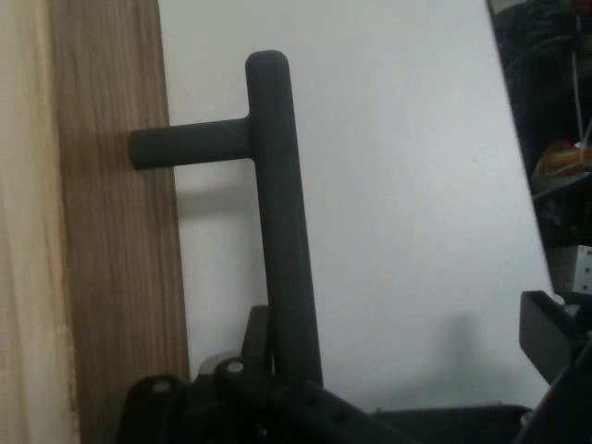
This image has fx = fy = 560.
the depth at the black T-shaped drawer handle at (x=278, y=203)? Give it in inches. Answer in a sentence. From where the picture was taken, the black T-shaped drawer handle at (x=278, y=203) is about 6.3 inches away.
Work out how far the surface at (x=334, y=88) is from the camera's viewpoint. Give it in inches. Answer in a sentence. The surface at (x=334, y=88) is at a depth of 10.1 inches.
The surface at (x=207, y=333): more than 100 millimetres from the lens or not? yep
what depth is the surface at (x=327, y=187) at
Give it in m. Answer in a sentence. The surface at (x=327, y=187) has a depth from the camera of 0.251 metres.
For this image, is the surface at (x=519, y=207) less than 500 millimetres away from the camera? yep
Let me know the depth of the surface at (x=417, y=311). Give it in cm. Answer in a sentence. Looking through the camera, the surface at (x=417, y=311) is about 24.4 centimetres away.
